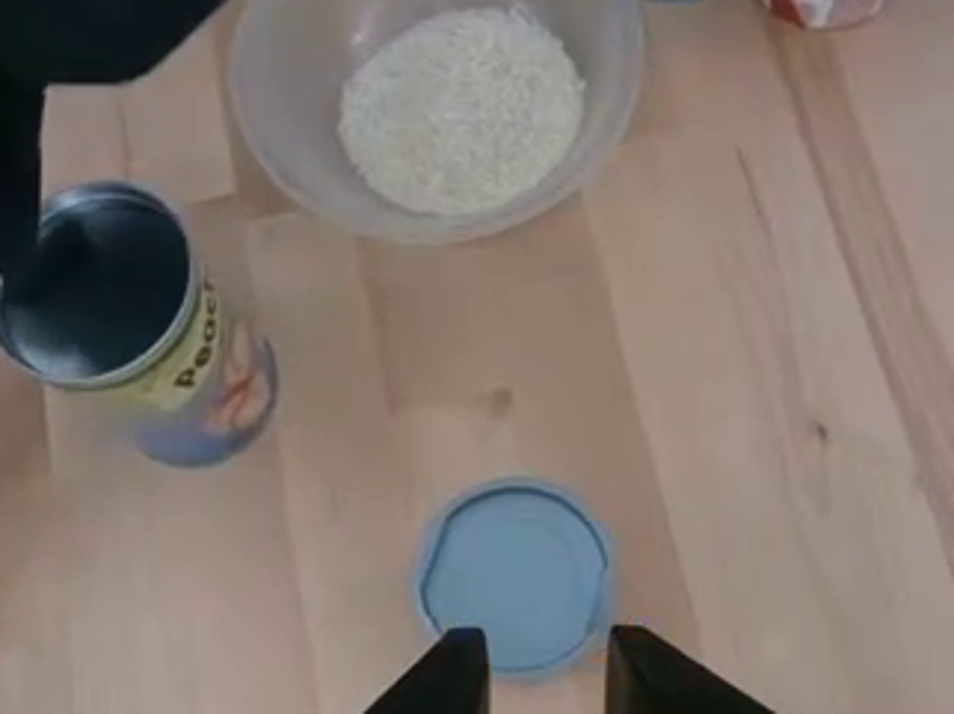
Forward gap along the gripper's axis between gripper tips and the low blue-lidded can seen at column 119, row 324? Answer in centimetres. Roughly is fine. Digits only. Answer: 20
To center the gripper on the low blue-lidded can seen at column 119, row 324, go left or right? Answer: left
